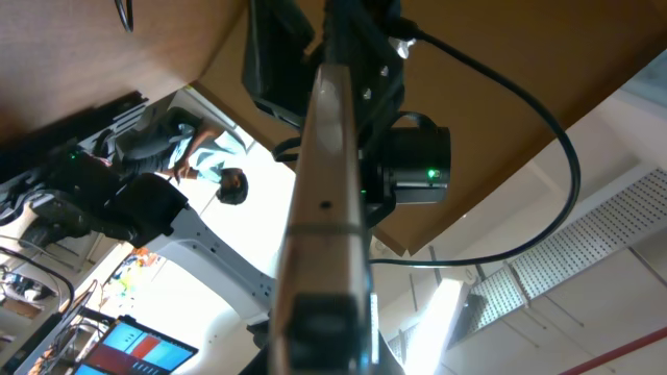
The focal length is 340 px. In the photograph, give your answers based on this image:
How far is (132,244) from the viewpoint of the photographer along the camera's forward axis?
0.425 meters

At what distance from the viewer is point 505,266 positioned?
2.292 meters

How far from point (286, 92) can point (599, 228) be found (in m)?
2.237

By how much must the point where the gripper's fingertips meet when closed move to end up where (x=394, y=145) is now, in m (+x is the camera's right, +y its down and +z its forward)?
(0.055, -0.072, 0.208)

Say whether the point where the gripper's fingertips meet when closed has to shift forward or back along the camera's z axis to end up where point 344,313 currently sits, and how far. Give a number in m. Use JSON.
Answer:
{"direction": "back", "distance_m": 0.035}

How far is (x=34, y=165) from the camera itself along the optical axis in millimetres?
363

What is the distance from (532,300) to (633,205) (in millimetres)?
735

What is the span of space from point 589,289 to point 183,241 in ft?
7.186

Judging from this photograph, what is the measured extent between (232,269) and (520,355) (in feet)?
7.838

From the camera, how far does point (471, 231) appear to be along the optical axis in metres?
2.722

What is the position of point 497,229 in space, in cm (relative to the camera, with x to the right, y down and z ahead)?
(127.7, 32.4, 263.0)

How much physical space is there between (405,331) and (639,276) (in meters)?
1.666

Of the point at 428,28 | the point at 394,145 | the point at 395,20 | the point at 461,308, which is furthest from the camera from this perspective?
the point at 461,308

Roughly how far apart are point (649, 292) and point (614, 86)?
1648mm

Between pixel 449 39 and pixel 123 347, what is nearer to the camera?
pixel 449 39

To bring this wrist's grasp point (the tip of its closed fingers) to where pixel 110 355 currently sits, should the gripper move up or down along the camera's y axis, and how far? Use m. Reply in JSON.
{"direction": "down", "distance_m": 0.614}

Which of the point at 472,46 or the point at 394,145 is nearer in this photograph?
the point at 394,145

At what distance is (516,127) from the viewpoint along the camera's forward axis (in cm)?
81.7

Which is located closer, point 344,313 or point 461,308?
point 344,313

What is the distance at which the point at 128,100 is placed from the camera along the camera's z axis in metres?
0.526

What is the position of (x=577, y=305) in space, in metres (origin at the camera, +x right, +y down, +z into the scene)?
(1.391, 0.671, 1.909)

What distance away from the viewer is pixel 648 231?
1654mm

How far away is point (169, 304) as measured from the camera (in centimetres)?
317.4

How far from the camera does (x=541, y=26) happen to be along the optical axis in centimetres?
71.6

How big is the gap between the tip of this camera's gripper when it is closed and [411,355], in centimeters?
274.5

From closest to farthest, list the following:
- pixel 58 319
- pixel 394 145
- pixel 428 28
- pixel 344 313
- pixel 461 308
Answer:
pixel 344 313, pixel 394 145, pixel 428 28, pixel 58 319, pixel 461 308

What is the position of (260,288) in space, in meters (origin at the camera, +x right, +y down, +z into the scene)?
(-0.108, 0.146, 0.493)
